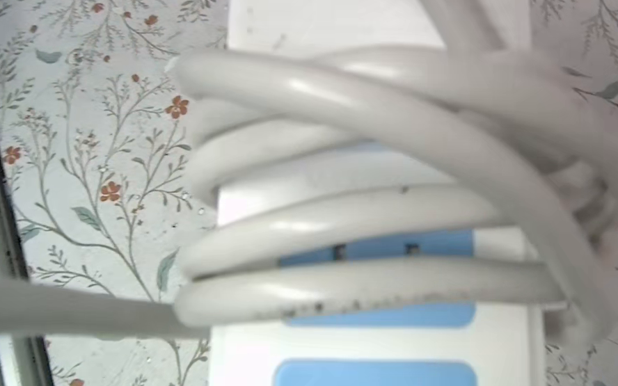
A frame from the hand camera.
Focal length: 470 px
Compute the depth of the spot at pixel (12,217) in camera coordinates.
Answer:
approx. 389 millimetres
Less than 50 millimetres between the lens and the spot at pixel (296,124)? Return a boolean.
Answer:
false
how much behind the spot at pixel (209,262) is the spot at pixel (567,58)
Answer:
approx. 265 millimetres
